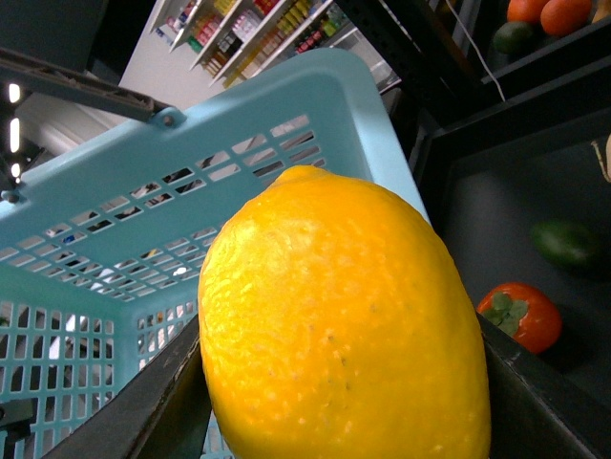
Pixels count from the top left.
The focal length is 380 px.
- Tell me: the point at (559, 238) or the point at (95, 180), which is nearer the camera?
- the point at (95, 180)
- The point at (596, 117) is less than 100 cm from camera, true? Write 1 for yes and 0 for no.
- 1
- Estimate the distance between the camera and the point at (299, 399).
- 6.2 cm
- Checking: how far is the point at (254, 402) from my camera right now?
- 6.4 cm
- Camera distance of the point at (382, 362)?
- 6.3 cm
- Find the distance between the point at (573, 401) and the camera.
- 6.3 cm
